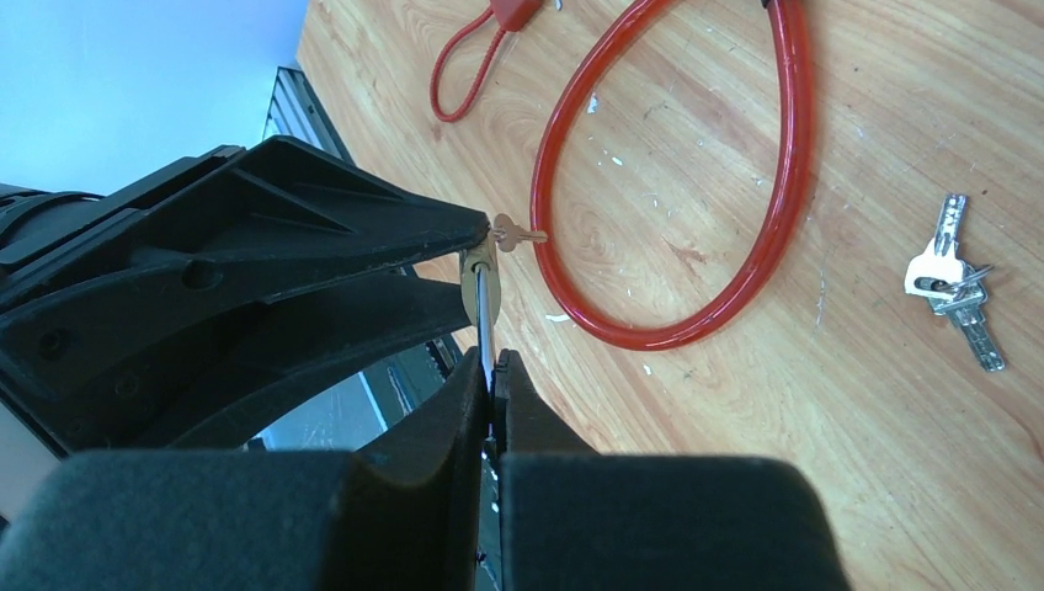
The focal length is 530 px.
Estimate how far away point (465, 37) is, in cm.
42.3
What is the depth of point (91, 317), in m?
0.123
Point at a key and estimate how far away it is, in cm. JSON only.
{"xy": [933, 271], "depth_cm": 20.5}
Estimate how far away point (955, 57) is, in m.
0.200
